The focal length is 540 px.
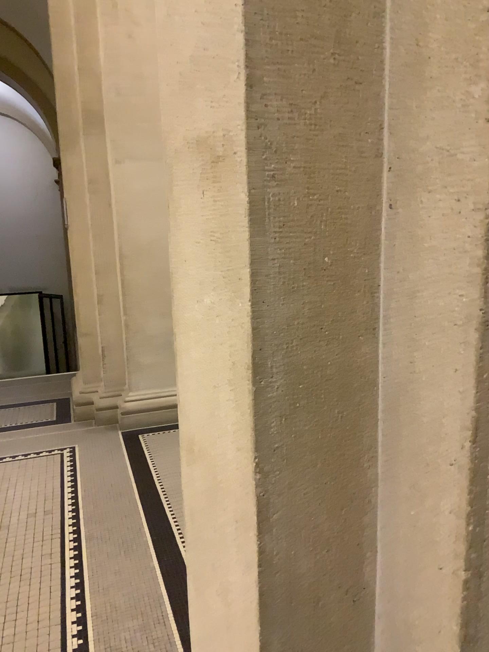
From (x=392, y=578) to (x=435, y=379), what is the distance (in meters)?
0.32

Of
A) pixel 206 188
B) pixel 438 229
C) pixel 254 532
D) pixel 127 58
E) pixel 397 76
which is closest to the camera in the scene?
pixel 438 229

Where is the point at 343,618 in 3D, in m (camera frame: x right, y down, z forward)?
(0.15, 0.44, 0.80)

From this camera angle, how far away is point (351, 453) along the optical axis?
2.47 ft

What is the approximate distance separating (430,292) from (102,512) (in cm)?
282

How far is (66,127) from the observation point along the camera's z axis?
13.5ft

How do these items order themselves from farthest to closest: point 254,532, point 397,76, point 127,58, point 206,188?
point 127,58 → point 206,188 → point 254,532 → point 397,76

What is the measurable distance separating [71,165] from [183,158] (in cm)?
353

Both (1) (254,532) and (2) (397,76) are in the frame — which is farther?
(1) (254,532)

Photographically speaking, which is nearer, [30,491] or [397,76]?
[397,76]

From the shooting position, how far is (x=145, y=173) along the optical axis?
13.4ft

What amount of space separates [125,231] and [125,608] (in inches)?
107

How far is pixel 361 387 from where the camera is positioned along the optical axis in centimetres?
74

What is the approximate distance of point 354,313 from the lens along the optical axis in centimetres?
72

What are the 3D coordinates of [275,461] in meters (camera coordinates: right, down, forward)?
(0.04, 0.19, 0.72)

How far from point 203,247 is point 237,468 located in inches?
13.4

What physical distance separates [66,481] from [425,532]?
123 inches

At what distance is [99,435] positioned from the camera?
4.17m

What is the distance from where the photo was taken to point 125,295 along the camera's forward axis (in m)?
4.24

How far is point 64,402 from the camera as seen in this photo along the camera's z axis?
4.96m

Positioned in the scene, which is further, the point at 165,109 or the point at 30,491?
the point at 30,491

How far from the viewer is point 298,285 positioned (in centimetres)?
69

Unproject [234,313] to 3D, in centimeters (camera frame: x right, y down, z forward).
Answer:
(-1, -1, 72)
